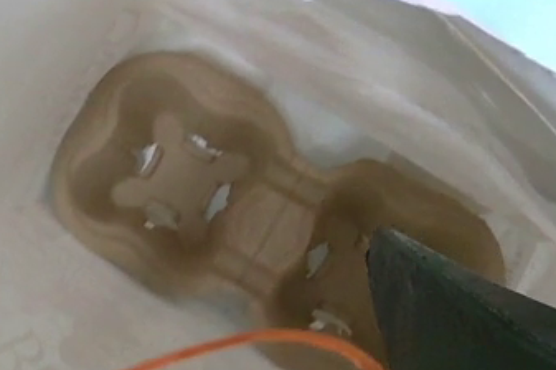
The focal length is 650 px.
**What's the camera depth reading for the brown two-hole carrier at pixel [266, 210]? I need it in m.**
approximately 0.349 m

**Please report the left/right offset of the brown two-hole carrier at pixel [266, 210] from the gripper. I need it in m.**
right 0.045 m

